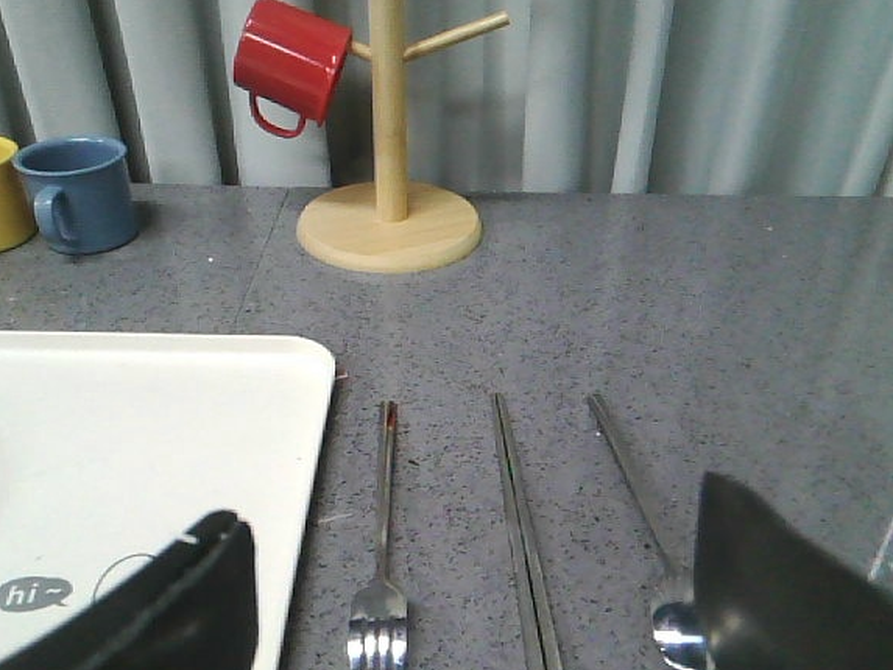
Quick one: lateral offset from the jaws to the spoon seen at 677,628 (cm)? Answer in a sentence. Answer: The TCP must translate sideways to align with the spoon seen at 677,628, by 8.5 centimetres right.
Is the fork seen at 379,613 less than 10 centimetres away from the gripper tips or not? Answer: no
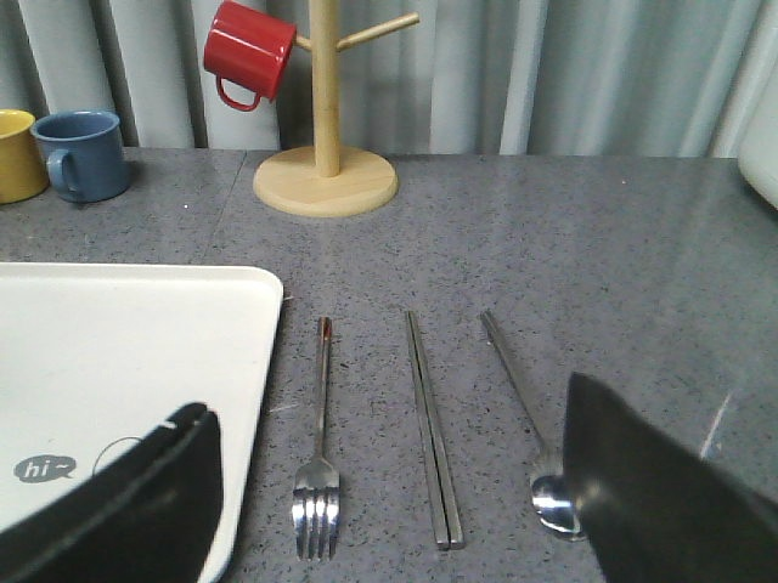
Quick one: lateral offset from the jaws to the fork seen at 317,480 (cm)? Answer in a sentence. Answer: The TCP must translate sideways to align with the fork seen at 317,480, by 4.0 centimetres left.
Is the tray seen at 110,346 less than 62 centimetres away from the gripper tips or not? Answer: yes
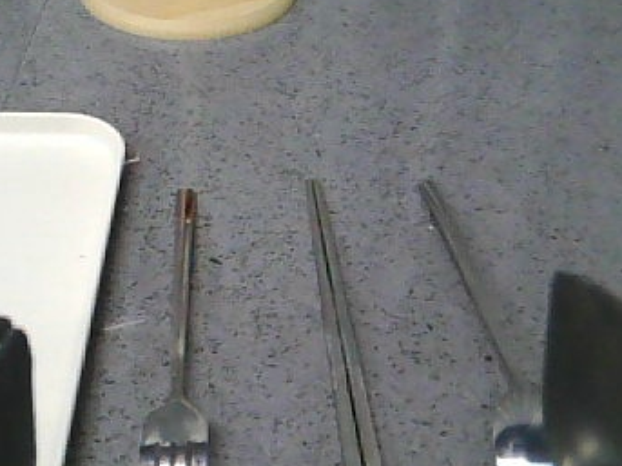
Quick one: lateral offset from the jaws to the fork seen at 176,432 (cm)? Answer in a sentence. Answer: The TCP must translate sideways to align with the fork seen at 176,432, by 4.1 centimetres left.
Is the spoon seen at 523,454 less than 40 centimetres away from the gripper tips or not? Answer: yes
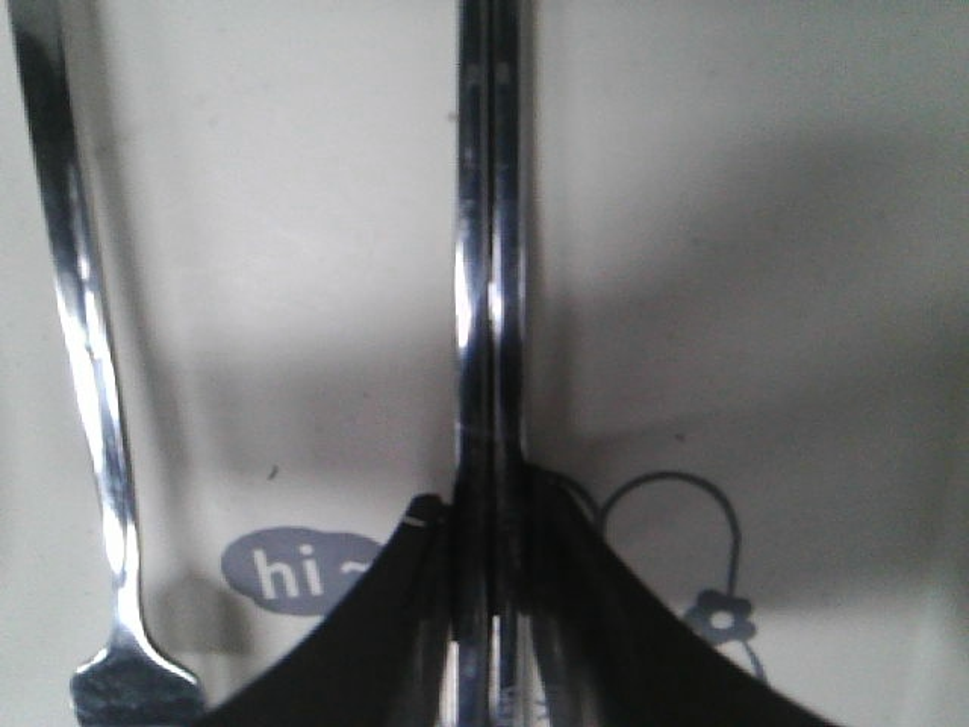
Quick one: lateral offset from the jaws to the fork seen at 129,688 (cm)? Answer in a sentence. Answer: The TCP must translate sideways to align with the fork seen at 129,688, by 6.0 centimetres left.
